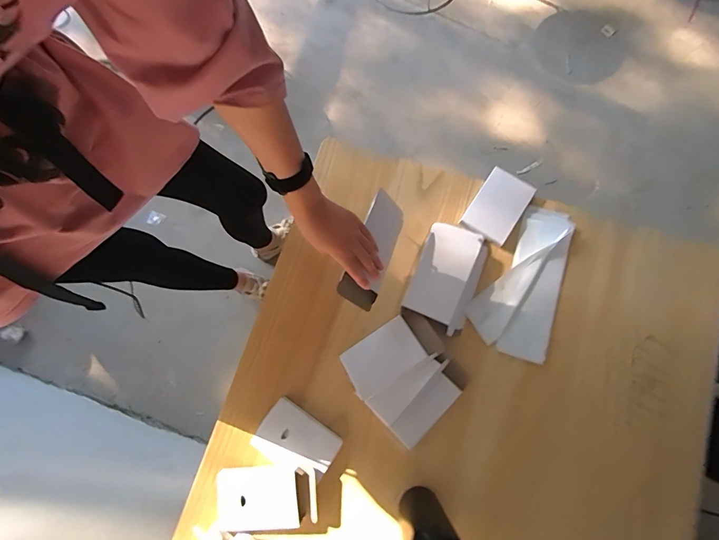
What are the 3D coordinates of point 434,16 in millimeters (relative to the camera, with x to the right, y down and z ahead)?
(283, -960, 1457)

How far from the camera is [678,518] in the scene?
0.62m

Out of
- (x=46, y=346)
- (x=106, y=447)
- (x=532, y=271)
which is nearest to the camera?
(x=532, y=271)

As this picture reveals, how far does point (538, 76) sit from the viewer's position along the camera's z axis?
1.39 metres

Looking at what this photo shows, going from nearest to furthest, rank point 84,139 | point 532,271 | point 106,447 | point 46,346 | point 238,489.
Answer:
1. point 84,139
2. point 238,489
3. point 532,271
4. point 106,447
5. point 46,346

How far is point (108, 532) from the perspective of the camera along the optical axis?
2.270 feet

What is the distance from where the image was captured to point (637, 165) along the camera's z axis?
1.29m

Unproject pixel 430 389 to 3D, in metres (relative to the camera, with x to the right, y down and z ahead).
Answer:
(0.117, 0.197, 0.634)

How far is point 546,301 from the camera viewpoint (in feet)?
2.27

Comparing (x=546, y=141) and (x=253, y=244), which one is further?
(x=546, y=141)

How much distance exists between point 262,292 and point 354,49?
972 millimetres

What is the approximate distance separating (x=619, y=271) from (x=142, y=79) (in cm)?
76.1

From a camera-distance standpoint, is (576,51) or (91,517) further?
(576,51)

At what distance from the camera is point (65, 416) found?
1110 mm

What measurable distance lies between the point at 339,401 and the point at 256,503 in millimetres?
203

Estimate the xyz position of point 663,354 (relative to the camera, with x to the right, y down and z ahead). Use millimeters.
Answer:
(521, 144, 659)

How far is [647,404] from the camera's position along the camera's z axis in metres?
0.66

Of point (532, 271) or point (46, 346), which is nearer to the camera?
point (532, 271)

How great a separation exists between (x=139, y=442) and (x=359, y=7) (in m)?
1.66

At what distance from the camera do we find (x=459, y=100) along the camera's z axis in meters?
1.39

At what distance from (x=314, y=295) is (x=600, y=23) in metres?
1.52

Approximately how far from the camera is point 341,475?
643 mm

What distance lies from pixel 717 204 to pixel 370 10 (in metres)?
1.38
